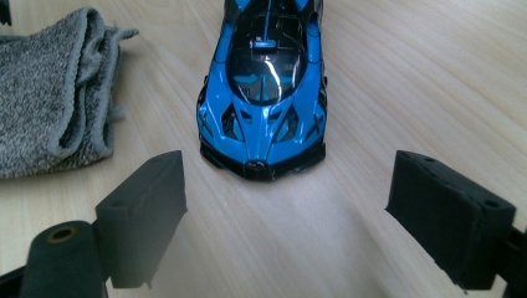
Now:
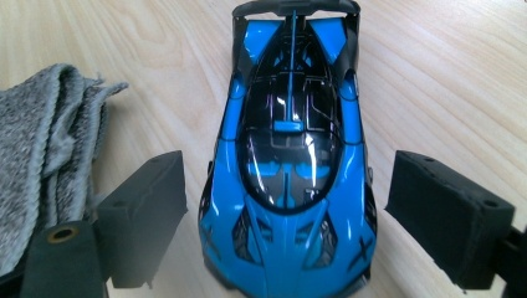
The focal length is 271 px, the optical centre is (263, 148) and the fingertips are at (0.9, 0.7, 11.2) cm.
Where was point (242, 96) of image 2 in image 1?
[231, 33]
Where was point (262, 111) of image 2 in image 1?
[246, 37]
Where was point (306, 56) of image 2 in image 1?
[282, 5]
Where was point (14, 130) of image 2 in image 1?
[50, 56]
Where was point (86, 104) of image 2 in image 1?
[106, 40]
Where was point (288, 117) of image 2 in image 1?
[264, 39]
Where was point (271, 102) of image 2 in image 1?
[252, 31]
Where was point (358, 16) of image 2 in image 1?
out of view
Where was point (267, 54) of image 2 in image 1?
[251, 3]
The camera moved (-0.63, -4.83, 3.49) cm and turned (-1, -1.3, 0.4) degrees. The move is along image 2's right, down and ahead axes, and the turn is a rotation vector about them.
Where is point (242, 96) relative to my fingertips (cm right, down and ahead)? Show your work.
Match in image 1: (231, 33)
Lens distortion: small
With the camera's turn undone = (231, 33) rotated by (1, 1.3, -0.4) degrees = (236, 28)
Shift in y = 28 - 96 = -68 px
Pixels from centre = 28 - 148 = -120 px
Depth = (focal length × move down - pixels from centre × move ahead) / shift = (271 × (-4.83) - (-120) × 3.49) / (-68) = (-1308.93 - (-418.8)) / (-68) = -890.13 / (-68) = 13.1 cm
Right of the camera = (x - centre x) × depth / focal length = (242 - 263) × 13.1 / 271 = -1.0 cm
Down from the camera = (y - centre y) × depth / focal length = (96 - 148) × 13.1 / 271 = -2.5 cm
From the fingertips = (right, down, depth) - fingertips = (-1.0, -2.5, 13.1) - (0.9, 0.7, 11.2) = (-1.9, -3.2, 1.9) cm
Between the fingers? no
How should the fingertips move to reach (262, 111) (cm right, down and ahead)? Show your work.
Match in image 1: (246, 37)
Lens distortion: small
With the camera's turn undone = (246, 37) rotated by (1, 1.3, -0.4) degrees = (251, 32)
Shift in y = 32 - 111 = -79 px
Pixels from centre = 32 - 148 = -116 px
Depth = (focal length × move down - pixels from centre × move ahead) / shift = (271 × (-4.83) - (-116) × 3.49) / (-79) = (-1308.93 - (-404.84)) / (-79) = -904.09 / (-79) = 11.4 cm
Right of the camera = (x - centre x) × depth / focal length = (262 - 263) × 11.4 / 271 = 0.0 cm
Down from the camera = (y - centre y) × depth / focal length = (111 - 148) × 11.4 / 271 = -1.6 cm
From the fingertips = (right, down, depth) - fingertips = (0.0, -1.6, 11.4) - (0.9, 0.7, 11.2) = (-0.9, -2.3, 0.2) cm
Between the fingers? no
